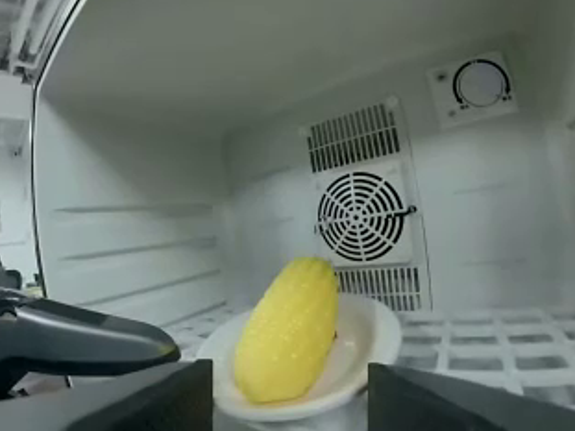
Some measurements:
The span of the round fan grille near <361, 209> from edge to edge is 79 mm.
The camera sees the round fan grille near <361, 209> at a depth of 247 mm.
